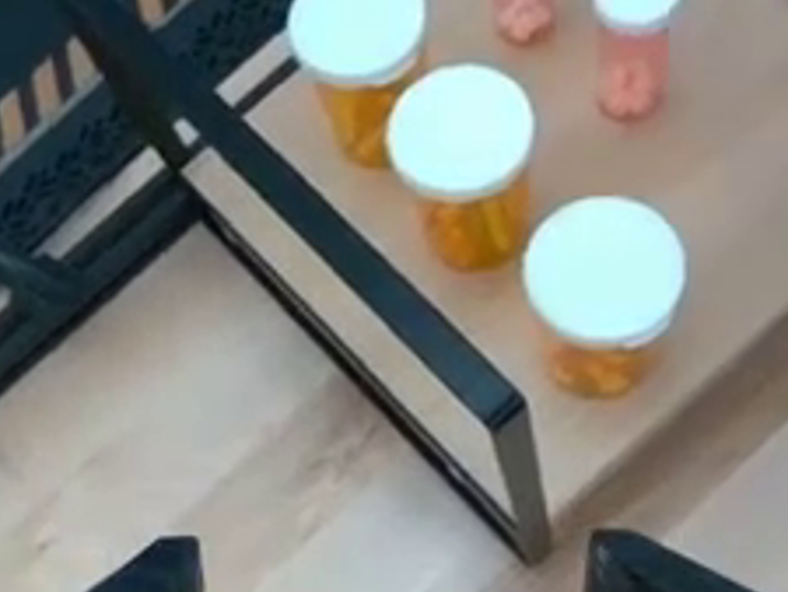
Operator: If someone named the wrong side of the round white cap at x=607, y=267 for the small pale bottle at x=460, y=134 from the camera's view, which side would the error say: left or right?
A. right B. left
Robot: A. right
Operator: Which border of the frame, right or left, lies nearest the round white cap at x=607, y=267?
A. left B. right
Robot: B. right
